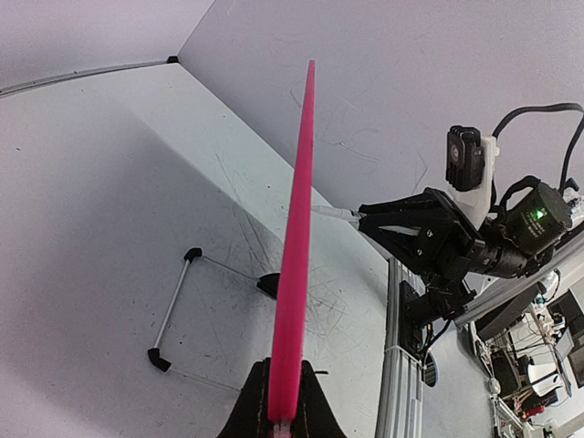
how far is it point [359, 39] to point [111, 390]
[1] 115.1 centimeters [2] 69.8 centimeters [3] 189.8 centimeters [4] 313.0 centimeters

2

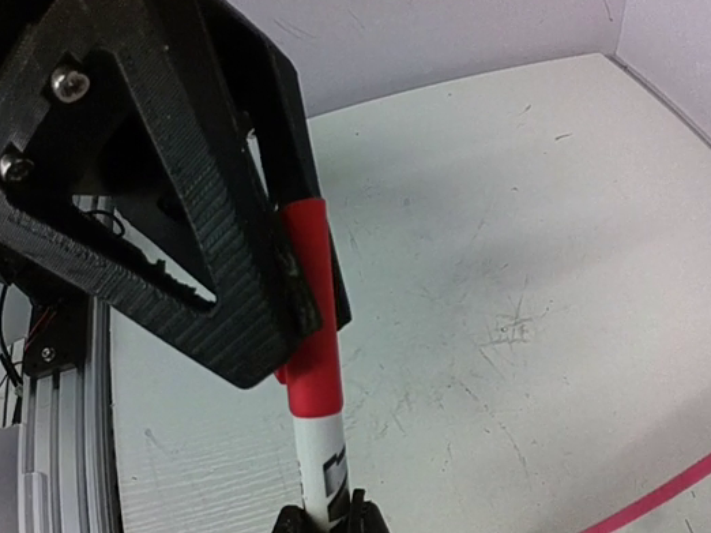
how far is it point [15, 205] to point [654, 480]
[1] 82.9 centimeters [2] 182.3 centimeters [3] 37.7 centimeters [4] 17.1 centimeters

3

